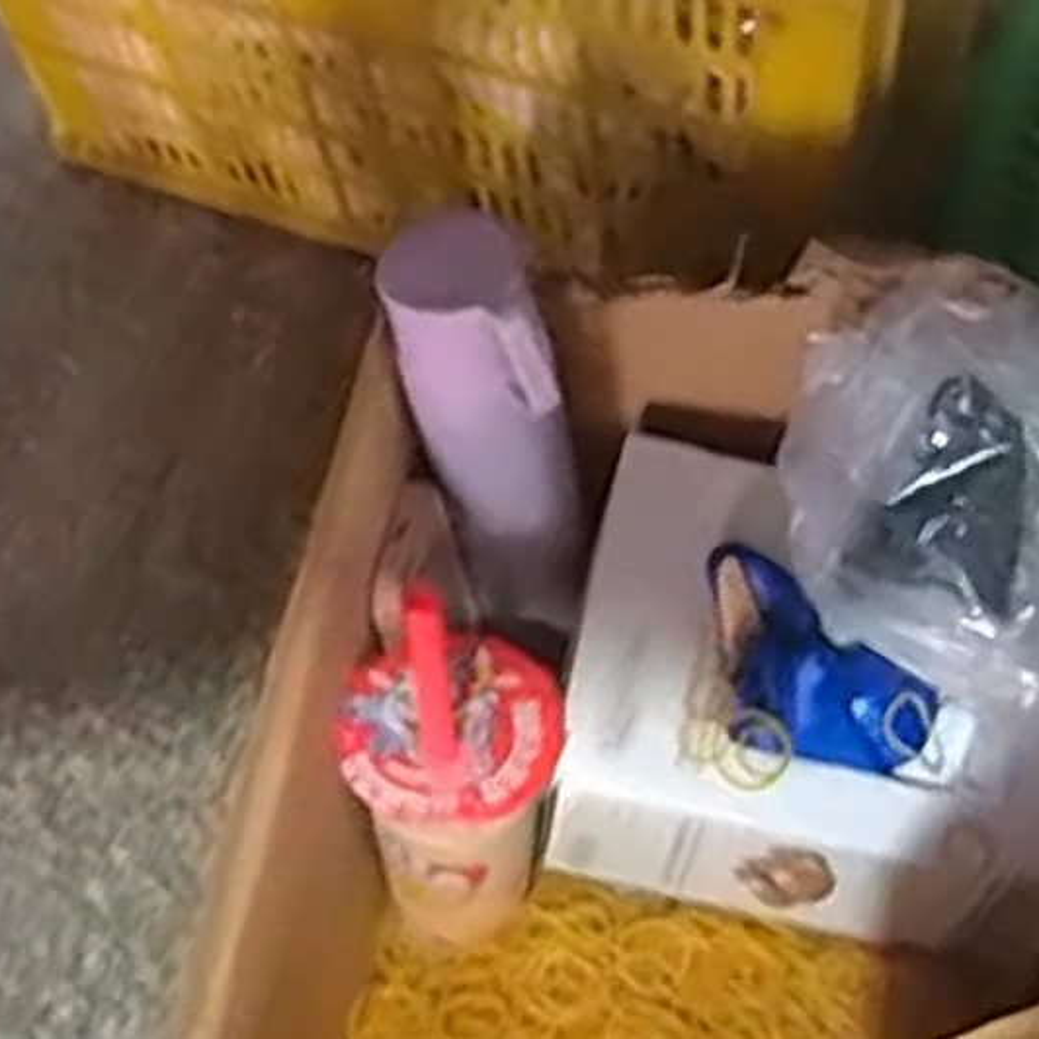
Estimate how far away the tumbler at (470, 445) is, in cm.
65.4
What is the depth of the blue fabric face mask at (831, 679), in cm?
61.8
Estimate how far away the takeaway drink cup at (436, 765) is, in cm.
60.7
